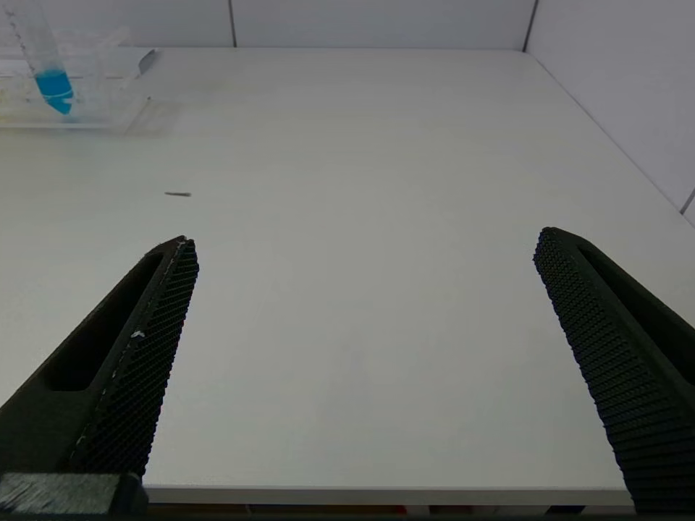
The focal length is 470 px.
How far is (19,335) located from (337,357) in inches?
7.88

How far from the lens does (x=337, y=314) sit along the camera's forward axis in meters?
0.31

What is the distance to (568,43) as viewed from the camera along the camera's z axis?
571mm

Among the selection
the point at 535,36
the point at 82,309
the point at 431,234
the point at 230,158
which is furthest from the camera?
the point at 535,36

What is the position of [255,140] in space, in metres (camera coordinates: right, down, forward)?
(-0.093, -0.121, 0.476)

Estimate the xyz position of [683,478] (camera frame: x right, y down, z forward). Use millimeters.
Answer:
(49, 32, 69)

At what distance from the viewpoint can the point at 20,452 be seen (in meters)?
0.06

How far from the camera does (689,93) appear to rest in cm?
37.9

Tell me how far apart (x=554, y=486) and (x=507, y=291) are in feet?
0.43

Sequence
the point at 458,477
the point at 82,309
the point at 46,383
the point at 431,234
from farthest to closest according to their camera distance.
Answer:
the point at 431,234 → the point at 82,309 → the point at 458,477 → the point at 46,383

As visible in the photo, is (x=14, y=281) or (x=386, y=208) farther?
(x=386, y=208)

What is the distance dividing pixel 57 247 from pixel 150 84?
0.32 m

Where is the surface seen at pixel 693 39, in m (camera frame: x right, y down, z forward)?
(0.265, -0.169, 0.371)

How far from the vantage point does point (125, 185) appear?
411 millimetres

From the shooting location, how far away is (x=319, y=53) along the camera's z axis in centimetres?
66.5

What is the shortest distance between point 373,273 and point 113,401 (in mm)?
270

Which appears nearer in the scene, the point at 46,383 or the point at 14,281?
the point at 46,383

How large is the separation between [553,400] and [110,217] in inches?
13.62

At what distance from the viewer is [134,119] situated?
1.659 ft

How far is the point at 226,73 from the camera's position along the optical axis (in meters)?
0.60

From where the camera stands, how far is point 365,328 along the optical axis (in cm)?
29.9

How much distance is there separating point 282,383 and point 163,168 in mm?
265

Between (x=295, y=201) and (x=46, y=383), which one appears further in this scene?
(x=295, y=201)
